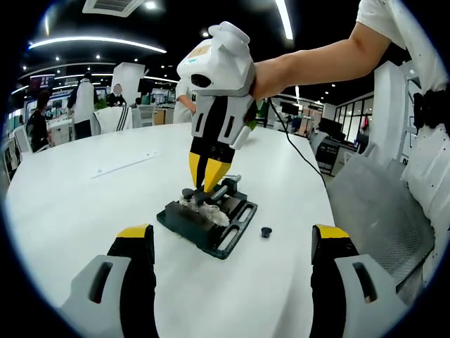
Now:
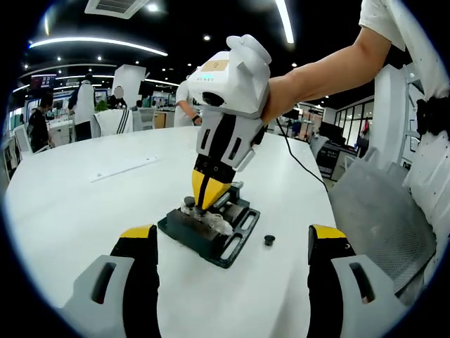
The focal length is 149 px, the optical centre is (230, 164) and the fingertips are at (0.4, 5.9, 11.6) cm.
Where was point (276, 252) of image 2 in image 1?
[273, 244]
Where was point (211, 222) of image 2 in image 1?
[208, 213]
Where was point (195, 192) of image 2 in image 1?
[193, 173]
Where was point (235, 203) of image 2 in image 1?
[233, 195]
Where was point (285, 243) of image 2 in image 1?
[283, 236]
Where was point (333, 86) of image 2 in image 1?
[327, 74]
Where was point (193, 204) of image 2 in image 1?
[190, 196]
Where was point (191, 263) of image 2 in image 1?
[189, 254]
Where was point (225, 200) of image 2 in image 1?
[222, 192]
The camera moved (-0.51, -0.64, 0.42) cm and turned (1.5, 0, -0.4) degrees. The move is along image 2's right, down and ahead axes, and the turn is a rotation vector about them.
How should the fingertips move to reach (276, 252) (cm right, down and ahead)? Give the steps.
In image 1: (273, 244)
Lens distortion: too large to triangulate
Depth by eye ≈ 21.1 cm
Right of the camera ≈ 7.7 cm
Down from the camera ≈ 14.9 cm
From the fingertips = (right, down, depth) − fingertips = (7.7, 14.9, 21.1) − (0.4, 5.9, 11.6) = (7.3, 9.0, 9.5) cm
Between the fingers? no
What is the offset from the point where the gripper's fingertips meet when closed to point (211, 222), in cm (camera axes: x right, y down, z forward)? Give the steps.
In image 1: (208, 213)
Lens distortion: small
Without the rotation = (208, 213) rotated by (-1.5, 0, 0.4) degrees = (207, 217)
Shift in y = 217 − 222 = -5 px, too small to triangulate
Depth by eye ≈ 19.9 cm
Right of the camera ≈ -2.7 cm
Down from the camera ≈ 8.3 cm
From the fingertips = (right, down, depth) − fingertips = (-2.7, 8.3, 19.9) − (0.4, 5.9, 11.6) = (-3.1, 2.4, 8.3) cm
Between the fingers? no
